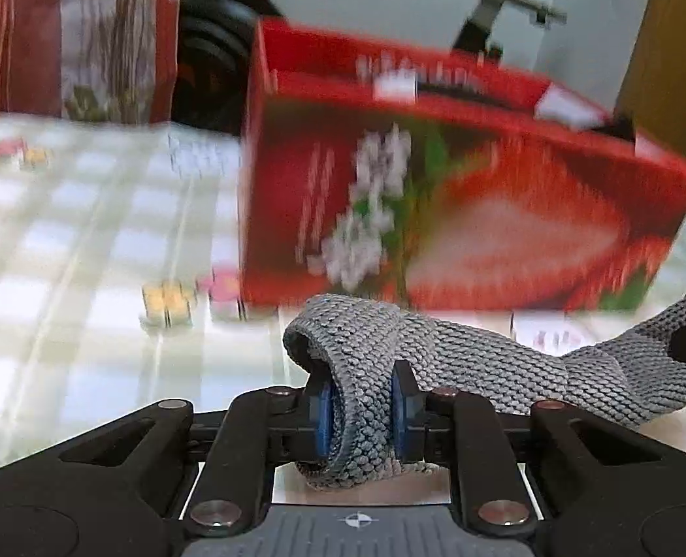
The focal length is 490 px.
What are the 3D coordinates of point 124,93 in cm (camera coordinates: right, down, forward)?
(-38.5, -31.8, 75.2)

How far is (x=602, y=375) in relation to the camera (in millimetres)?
193

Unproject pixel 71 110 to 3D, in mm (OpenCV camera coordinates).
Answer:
(-405, -243, 614)

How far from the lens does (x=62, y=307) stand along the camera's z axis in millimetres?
241

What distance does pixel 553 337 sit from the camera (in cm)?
30.6

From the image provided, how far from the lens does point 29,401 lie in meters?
0.19

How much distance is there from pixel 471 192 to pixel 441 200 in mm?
17

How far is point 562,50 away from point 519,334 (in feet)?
3.46

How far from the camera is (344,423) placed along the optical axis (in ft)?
0.42

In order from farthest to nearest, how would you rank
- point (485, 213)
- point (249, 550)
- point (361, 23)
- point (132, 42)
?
point (361, 23)
point (132, 42)
point (485, 213)
point (249, 550)

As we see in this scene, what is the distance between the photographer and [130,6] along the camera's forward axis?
2.183 feet

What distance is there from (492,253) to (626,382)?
11.4cm

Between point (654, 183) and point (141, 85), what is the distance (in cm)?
83.5

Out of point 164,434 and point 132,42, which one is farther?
point 132,42

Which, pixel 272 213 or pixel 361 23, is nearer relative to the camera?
pixel 272 213

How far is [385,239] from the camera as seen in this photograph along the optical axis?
0.851 feet

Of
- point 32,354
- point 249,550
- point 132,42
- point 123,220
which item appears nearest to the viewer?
point 249,550

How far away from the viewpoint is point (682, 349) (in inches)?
7.27

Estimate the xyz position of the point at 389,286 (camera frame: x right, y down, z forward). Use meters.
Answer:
(0.026, 0.005, 0.280)

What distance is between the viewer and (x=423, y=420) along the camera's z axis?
10.1 cm

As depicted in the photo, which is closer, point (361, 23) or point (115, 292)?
point (115, 292)

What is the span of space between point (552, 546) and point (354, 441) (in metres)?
0.08

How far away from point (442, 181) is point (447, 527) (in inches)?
8.12
